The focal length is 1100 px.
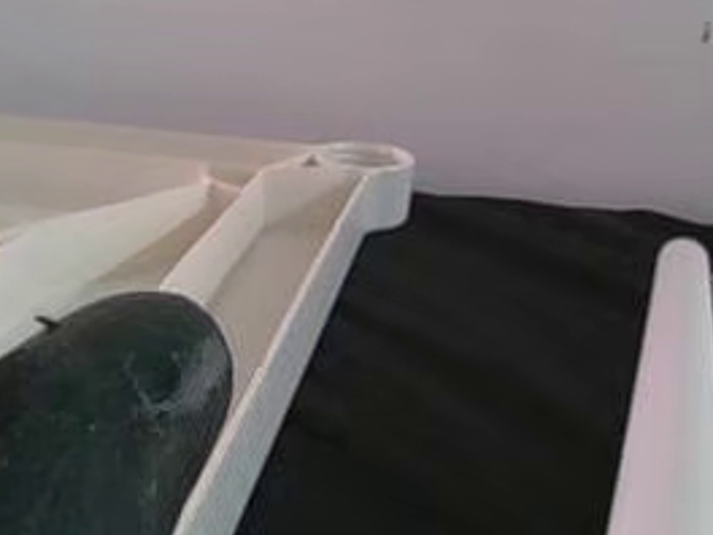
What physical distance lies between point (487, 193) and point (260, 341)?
26.9cm

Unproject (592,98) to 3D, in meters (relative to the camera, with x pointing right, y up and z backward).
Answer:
(0.138, 0.099, -0.628)

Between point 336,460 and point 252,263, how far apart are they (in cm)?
14.6

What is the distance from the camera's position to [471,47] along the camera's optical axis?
63.3 centimetres

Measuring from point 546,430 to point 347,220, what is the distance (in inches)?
5.92

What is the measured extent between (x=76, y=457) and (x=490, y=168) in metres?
0.59

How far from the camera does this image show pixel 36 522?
0.07 meters

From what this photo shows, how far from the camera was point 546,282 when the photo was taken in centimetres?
56.1

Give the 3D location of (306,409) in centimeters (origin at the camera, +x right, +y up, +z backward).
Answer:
(-1.8, -5.2, -41.2)

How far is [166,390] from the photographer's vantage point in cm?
8.8

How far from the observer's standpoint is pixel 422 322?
1.643 feet

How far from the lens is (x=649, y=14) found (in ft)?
2.00

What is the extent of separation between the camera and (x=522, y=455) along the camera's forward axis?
1.279 ft

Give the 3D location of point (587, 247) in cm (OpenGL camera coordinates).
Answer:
(13.1, 1.2, -61.4)

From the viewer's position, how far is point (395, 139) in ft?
2.16

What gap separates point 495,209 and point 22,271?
12.09 inches

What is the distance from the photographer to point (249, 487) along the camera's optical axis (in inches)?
13.32

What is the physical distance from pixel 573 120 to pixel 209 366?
0.56 m
